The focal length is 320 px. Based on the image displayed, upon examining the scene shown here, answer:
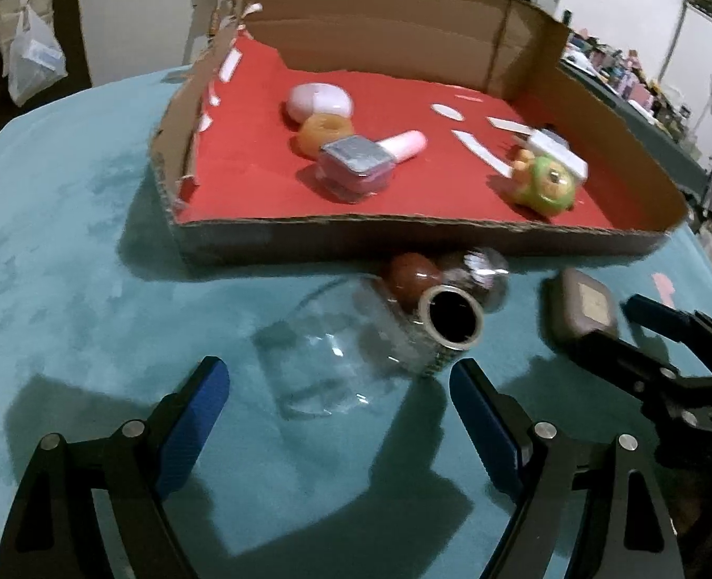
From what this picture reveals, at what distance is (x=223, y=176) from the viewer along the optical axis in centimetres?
14.2

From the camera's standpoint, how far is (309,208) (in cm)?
16.2

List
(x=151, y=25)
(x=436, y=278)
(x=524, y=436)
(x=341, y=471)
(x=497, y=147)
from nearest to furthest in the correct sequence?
(x=524, y=436), (x=341, y=471), (x=436, y=278), (x=497, y=147), (x=151, y=25)

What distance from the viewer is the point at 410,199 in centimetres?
18.0

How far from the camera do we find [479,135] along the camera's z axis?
0.829 ft

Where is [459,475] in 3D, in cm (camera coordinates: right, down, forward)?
(4.0, 7.1, 10.5)

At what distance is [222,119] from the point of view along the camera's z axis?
16.1 centimetres

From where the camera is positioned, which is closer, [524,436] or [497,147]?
[524,436]

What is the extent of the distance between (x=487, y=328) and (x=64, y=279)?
0.213m

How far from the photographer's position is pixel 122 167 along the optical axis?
0.167 meters

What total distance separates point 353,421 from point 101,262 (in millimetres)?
141

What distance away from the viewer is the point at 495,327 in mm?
145

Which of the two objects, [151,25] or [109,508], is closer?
[109,508]

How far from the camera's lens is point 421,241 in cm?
13.2

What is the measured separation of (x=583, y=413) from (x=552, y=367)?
3.1cm

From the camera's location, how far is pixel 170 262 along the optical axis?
134mm

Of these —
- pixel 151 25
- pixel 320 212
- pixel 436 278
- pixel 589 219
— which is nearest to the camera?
pixel 436 278

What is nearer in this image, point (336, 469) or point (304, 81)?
point (336, 469)

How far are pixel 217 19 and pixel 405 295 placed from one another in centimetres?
123.4

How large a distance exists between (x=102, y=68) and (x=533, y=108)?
5.105 feet

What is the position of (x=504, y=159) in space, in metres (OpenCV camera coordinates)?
(0.125, -0.106, 0.235)

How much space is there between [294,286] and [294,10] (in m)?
0.277

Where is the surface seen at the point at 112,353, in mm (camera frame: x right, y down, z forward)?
(-100, 28, 105)
